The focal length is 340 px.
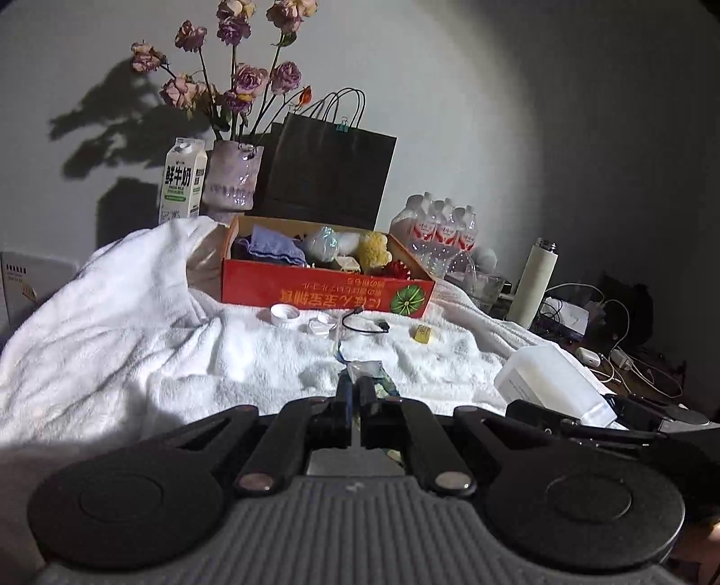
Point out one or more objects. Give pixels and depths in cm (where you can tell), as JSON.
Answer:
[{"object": "small white case", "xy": [321, 325], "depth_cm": 45.2}, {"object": "white cap", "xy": [285, 314], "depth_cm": 46.5}, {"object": "black cable", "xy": [383, 327]}]

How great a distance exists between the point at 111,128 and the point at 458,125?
37.12 inches

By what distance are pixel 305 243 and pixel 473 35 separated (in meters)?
0.76

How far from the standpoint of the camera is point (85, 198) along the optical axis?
692mm

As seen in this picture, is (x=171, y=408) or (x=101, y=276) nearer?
(x=171, y=408)

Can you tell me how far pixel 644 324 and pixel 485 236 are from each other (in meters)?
0.90

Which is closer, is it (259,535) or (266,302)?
(259,535)

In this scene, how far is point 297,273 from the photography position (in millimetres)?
461

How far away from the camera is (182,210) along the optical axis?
1.994 ft

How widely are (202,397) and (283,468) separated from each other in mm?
241

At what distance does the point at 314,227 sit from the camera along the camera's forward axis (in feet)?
2.18

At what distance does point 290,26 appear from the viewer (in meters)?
0.42

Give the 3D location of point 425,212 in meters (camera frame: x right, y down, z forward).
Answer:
(0.179, -0.231, 0.849)

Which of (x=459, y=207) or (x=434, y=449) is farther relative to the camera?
(x=459, y=207)

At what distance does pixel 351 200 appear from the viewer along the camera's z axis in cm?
71.6

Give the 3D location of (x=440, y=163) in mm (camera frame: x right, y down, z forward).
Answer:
(218, -360, 813)

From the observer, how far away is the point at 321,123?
65.9 centimetres

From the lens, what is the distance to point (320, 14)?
61.1 centimetres
